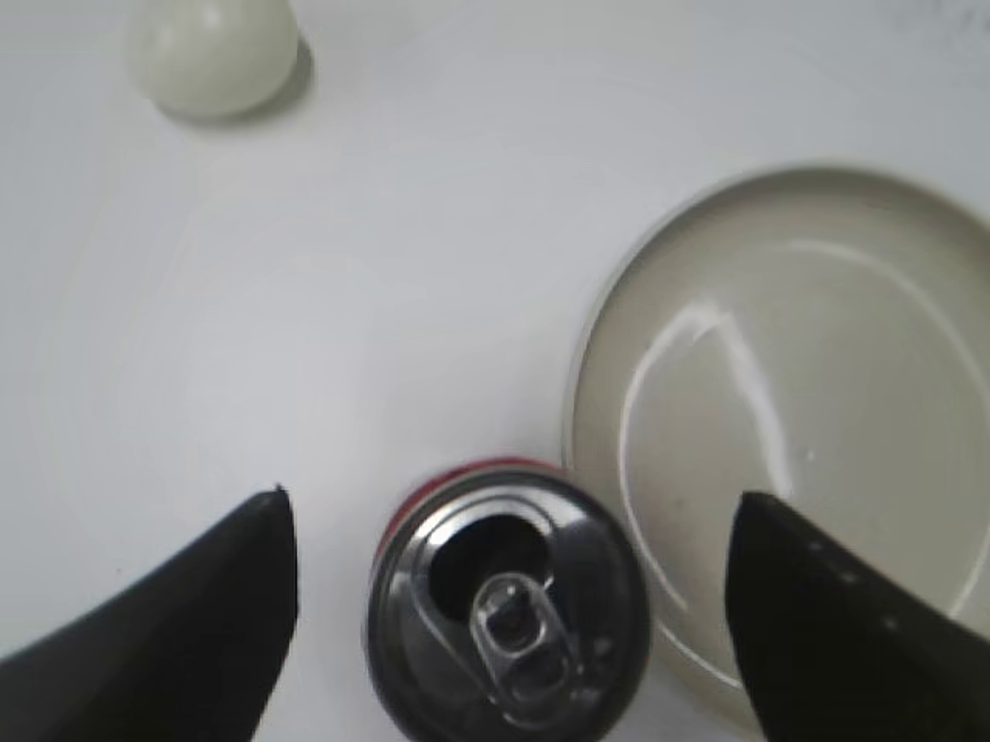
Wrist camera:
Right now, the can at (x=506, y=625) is 44 mm from the gripper tips.
